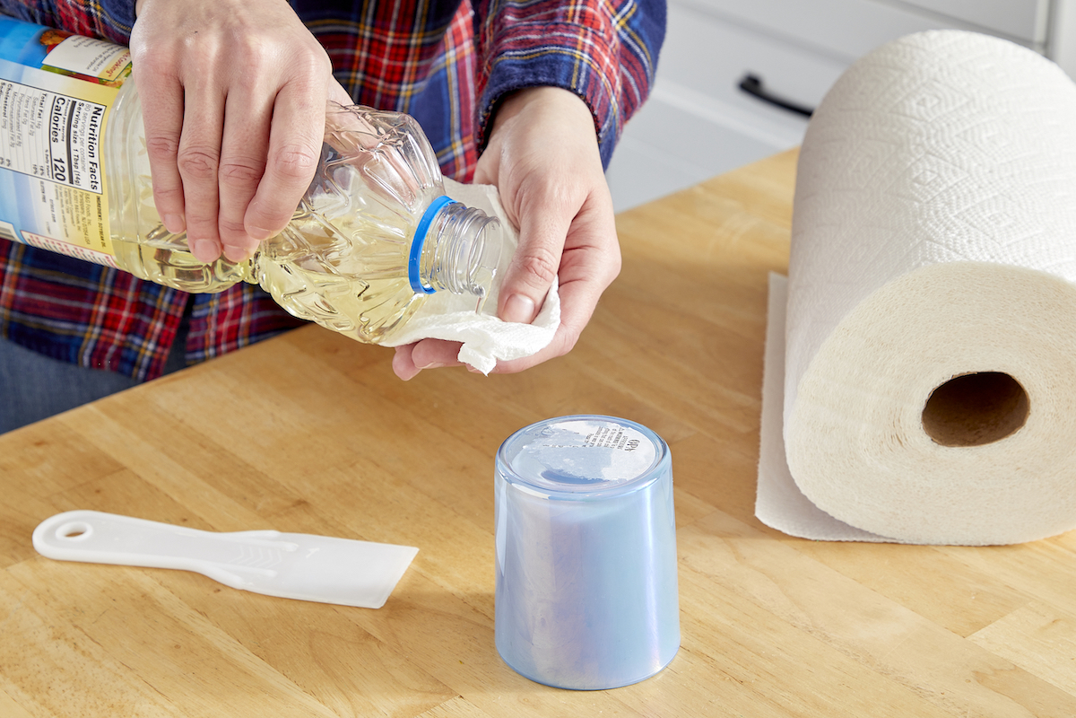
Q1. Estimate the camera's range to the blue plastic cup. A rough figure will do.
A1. 25in

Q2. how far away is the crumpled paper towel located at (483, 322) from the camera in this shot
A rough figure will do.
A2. 28in

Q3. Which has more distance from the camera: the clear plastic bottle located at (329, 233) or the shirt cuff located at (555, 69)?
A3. the shirt cuff

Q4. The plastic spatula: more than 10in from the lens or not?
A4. yes

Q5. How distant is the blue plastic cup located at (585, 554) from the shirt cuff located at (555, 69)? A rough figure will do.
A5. 12in

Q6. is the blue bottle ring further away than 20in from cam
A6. yes

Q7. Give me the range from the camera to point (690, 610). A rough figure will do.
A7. 27in

